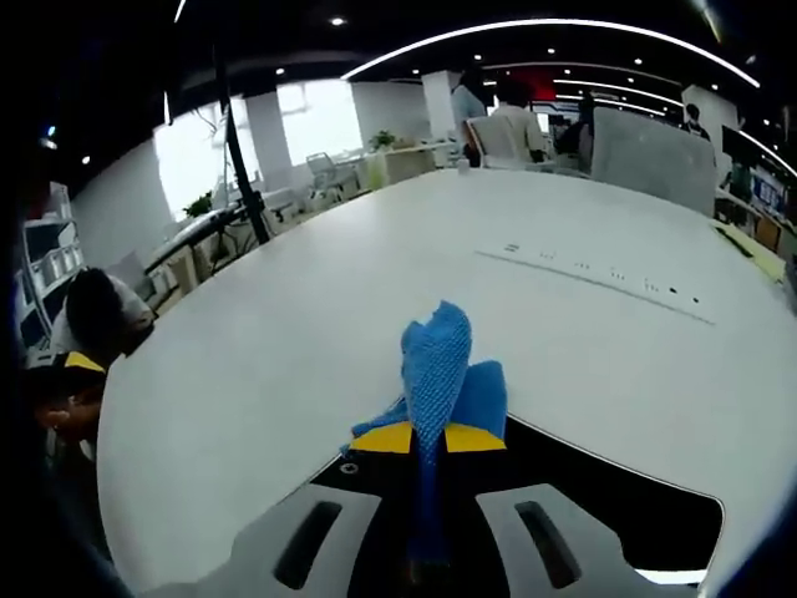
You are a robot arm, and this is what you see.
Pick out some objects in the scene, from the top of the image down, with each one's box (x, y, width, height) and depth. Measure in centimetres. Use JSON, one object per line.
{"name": "black metal stand", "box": [213, 44, 57, 200], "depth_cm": 58.9}
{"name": "gray office chair", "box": [467, 116, 65, 53], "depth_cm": 135.8}
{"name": "green potted plant", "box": [370, 130, 26, 21], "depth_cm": 335.1}
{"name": "gray office chair", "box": [306, 153, 53, 49], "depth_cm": 344.2}
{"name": "green potted plant", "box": [183, 191, 29, 26], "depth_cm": 176.8}

